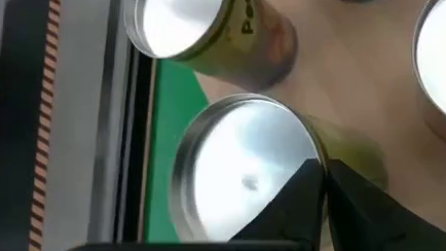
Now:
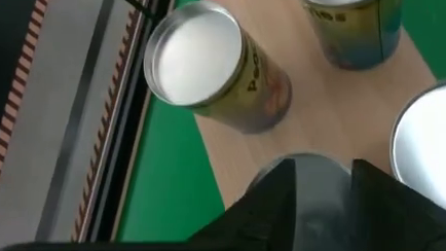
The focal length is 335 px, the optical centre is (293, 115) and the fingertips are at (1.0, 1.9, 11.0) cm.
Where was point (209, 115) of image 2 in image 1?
[210, 73]
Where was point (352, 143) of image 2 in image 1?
[375, 82]
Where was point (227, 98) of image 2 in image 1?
[219, 41]
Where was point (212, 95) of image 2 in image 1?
[200, 38]
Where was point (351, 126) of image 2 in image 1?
[369, 63]
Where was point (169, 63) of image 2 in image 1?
[151, 14]
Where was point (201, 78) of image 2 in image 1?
[187, 26]
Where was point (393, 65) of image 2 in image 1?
out of view
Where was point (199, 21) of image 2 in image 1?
out of view
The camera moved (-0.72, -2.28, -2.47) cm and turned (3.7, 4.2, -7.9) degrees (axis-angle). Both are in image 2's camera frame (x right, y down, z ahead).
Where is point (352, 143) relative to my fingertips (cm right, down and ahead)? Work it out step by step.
In image 1: (375, 82)
Lens distortion: small
Corrected for the turn = (375, 82) rotated by (-3.7, -4.2, 7.9) degrees = (351, 114)
Disparity in y = 114 − 143 = -29 px
Pixels from centre = 114 − 115 = -1 px
Depth = (focal length × move down − pixels from centre × move ahead) ÷ disparity = (335 × (-2.28) − (-1) × (-2.47)) ÷ (-29) = (-763.8 − 2.47) ÷ (-29) = -766.27 ÷ (-29) = 26.4 cm
Right of the camera = (x − centre x) × depth ÷ focal length = (352 − 293) × 26.4 ÷ 335 = 4.6 cm
Down from the camera = (y − centre y) × depth ÷ focal length = (143 − 115) × 26.4 ÷ 335 = 2.2 cm
Offset = (right, down, depth) − fingertips = (4.6, 2.2, 26.4) − (1.0, 1.9, 11.0) = (3.6, 0.3, 15.4) cm
Between the fingers? no
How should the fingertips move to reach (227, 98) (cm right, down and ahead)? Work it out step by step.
In image 1: (219, 41)
Lens distortion: small
Corrected for the turn = (219, 41) rotated by (-3.7, -4.2, 7.9) degrees = (204, 51)
Disparity in y = 51 − 98 = -47 px
Pixels from centre = 51 − 115 = -64 px
Depth = (focal length × move down − pixels from centre × move ahead) ÷ disparity = (335 × (-2.28) − (-64) × (-2.47)) ÷ (-47) = (-763.8 − 158.08) ÷ (-47) = -921.88 ÷ (-47) = 19.6 cm
Right of the camera = (x − centre x) × depth ÷ focal length = (227 − 293) × 19.6 ÷ 335 = -3.9 cm
Down from the camera = (y − centre y) × depth ÷ focal length = (98 − 115) × 19.6 ÷ 335 = -1.0 cm
Offset = (right, down, depth) − fingertips = (-3.9, -1.0, 19.6) − (1.0, 1.9, 11.0) = (-4.9, -2.9, 8.6) cm
Between the fingers? no
